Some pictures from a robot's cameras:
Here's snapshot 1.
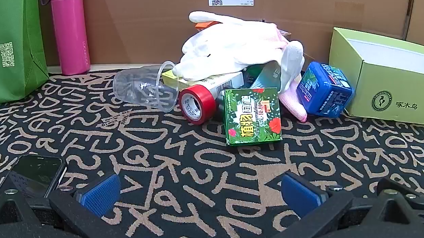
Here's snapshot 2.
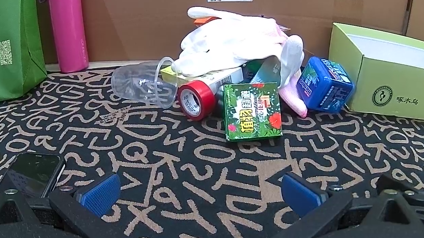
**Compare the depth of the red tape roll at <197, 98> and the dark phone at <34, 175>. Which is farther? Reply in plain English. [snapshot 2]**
That would be the red tape roll.

